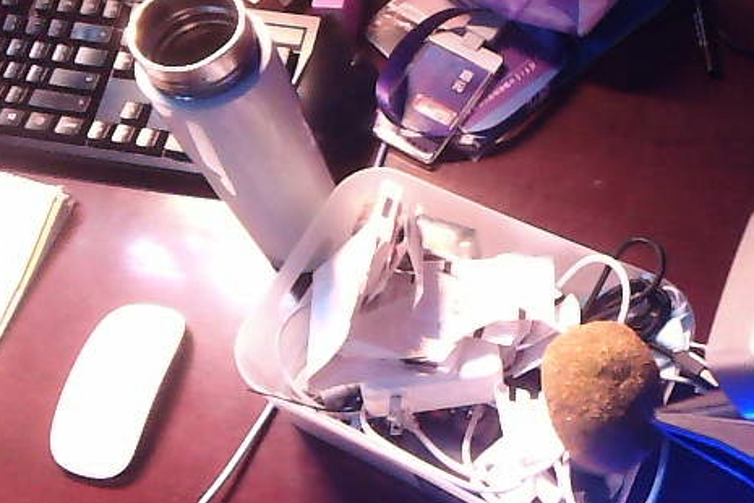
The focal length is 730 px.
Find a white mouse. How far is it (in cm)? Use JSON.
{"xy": [120, 367], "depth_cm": 47.7}
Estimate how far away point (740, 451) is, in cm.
27.0
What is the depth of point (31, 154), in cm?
56.2
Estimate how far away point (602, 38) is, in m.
0.57
